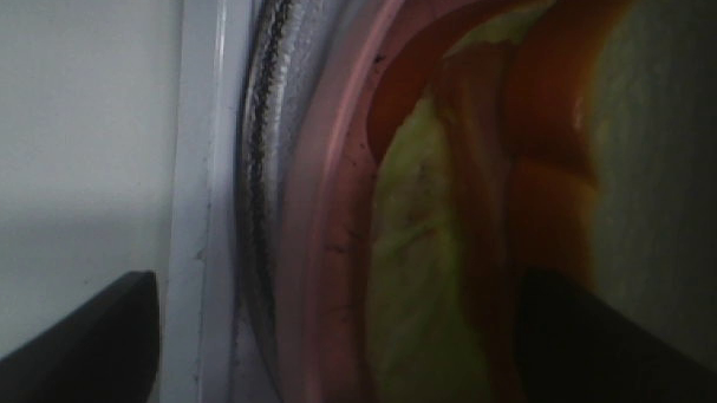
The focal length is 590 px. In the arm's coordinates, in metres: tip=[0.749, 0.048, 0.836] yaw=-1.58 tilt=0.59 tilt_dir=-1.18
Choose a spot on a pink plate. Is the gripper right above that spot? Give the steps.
Pink plate: at (323, 252)
Where the gripper would land: (278, 274)
Offset right in the image ≈ -0.005 m, ignoring height (the point only appears right of the landing spot because of the viewpoint)
Offset up in the image ≈ 0.015 m
Image right, in the arm's axes = (cos(yaw), sin(yaw)) = (cos(-1.58), sin(-1.58)) = (-0.009, -1.000)
Image up, in the arm's axes = (-sin(yaw), cos(yaw)) = (1.000, -0.009)
Move = offset right * image right + offset up * image up = -0.005 * (-0.009, -1.000) + 0.015 * (1.000, -0.009) = (0.015, 0.005) m
Goal = tip + move = (0.749, 0.048) + (0.015, 0.005) = (0.764, 0.053) m
Distance to move = sqrt(0.015^2 + 0.005^2) = 0.016 m
Lined up (within 0.02 m)? 0.016 < 0.02, so yes
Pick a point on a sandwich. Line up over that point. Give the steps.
Sandwich: at (494, 171)
Where the gripper would land: (278, 274)
Offset right in the image ≈ 0.046 m
Offset up in the image ≈ 0.025 m
Image right, in the arm's axes = (cos(yaw), sin(yaw)) = (cos(-1.58), sin(-1.58)) = (-0.009, -1.000)
Image up, in the arm's axes = (-sin(yaw), cos(yaw)) = (1.000, -0.009)
Move = offset right * image right + offset up * image up = 0.046 * (-0.009, -1.000) + 0.025 * (1.000, -0.009) = (0.025, -0.046) m
Goal = tip + move = (0.749, 0.048) + (0.025, -0.046) = (0.774, 0.002) m
Distance to move = sqrt(0.025^2 + (-0.046)^2) = 0.052 m
Lined up before the move (within 0.02 m)? 0.052 >= 0.02, so no
